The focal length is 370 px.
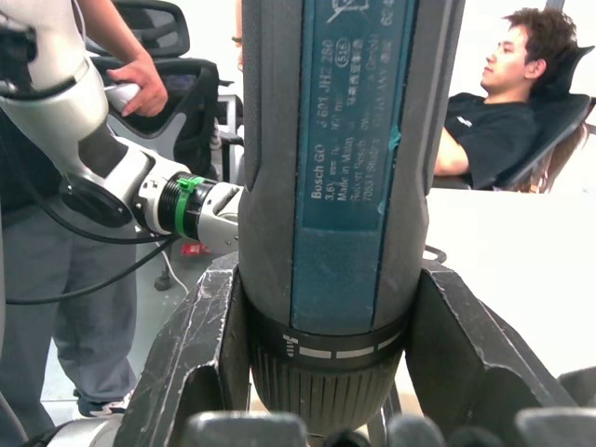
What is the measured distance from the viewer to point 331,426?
8.4cm

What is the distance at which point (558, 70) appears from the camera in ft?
3.378

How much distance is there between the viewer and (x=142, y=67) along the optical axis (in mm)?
704

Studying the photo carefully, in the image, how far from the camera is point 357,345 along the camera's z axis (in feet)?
0.232

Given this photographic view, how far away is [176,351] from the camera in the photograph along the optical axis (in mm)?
59

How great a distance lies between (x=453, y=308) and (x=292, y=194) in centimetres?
3.5

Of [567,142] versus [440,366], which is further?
[567,142]

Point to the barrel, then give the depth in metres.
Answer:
(339, 167), 0.059 metres

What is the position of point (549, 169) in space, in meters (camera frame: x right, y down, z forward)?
(0.759, -0.145, 1.102)

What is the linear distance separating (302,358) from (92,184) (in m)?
0.291

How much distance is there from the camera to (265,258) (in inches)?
2.62

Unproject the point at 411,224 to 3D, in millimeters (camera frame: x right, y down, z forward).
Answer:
(20, 1, 64)

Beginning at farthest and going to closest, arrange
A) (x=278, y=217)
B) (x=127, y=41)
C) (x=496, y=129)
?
(x=496, y=129) → (x=127, y=41) → (x=278, y=217)

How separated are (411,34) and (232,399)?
65 mm

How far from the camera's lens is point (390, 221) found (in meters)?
0.062

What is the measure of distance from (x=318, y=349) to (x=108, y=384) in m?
0.998

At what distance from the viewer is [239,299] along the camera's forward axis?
7.1 centimetres

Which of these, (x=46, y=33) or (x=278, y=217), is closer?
(x=278, y=217)
